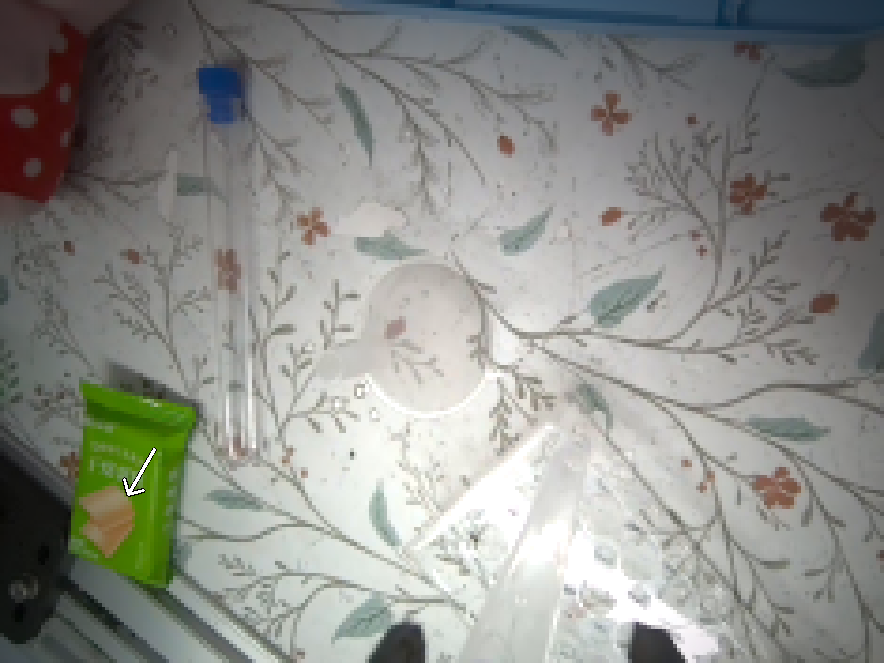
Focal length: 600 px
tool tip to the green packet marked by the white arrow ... 25.2 cm
